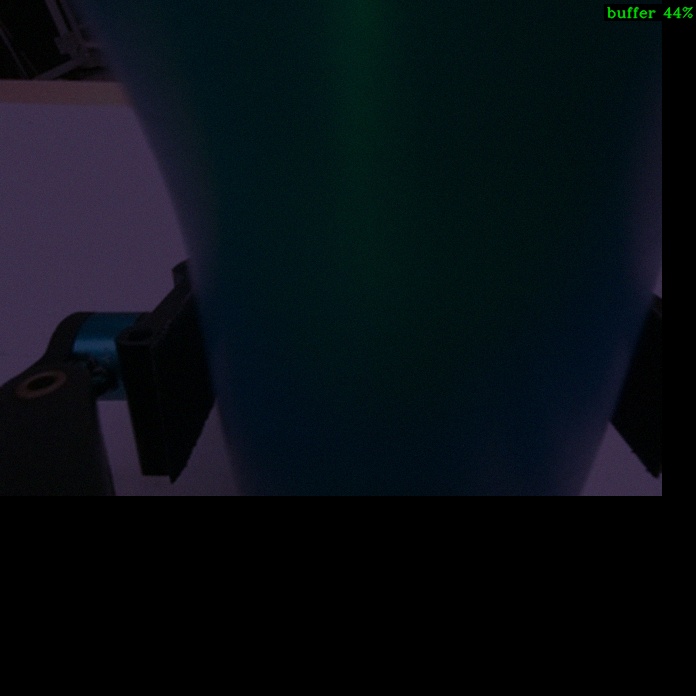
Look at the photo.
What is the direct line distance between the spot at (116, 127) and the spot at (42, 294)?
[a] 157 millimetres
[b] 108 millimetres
[a] 157 millimetres
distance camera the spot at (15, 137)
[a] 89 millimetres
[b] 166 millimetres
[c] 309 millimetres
[c] 309 millimetres
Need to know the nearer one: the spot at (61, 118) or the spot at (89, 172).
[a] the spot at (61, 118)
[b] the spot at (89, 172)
[b] the spot at (89, 172)
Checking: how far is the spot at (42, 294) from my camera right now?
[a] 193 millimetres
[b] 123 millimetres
[a] 193 millimetres
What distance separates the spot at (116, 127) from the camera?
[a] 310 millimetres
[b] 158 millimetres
[a] 310 millimetres
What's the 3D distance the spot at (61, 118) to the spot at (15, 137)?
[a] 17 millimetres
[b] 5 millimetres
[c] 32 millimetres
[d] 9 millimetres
[c] 32 millimetres
